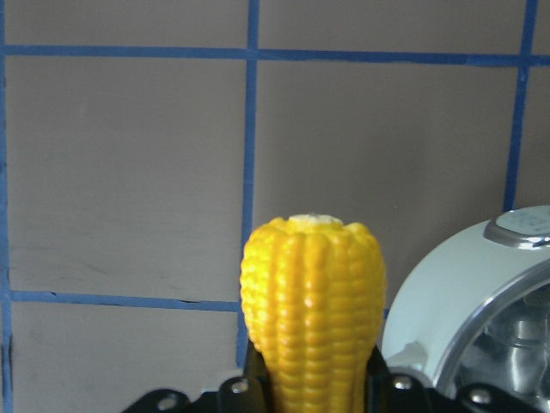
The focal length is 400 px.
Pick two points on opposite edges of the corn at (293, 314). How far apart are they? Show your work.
Real span ≈ 4.5 cm
Edge pixels: (243, 314), (382, 314)
Span in the image = 382 − 243 = 139 px
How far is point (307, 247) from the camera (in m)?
0.121
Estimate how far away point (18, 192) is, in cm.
38.5
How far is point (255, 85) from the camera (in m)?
0.365
